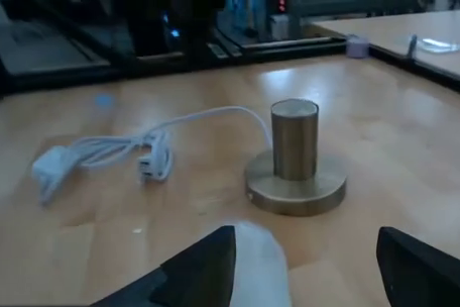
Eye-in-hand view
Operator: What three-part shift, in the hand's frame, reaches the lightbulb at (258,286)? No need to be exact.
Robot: left 2 centimetres, down 5 centimetres, forward 5 centimetres
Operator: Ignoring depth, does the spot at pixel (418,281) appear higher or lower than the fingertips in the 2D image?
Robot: lower
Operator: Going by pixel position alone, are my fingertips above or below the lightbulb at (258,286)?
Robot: above
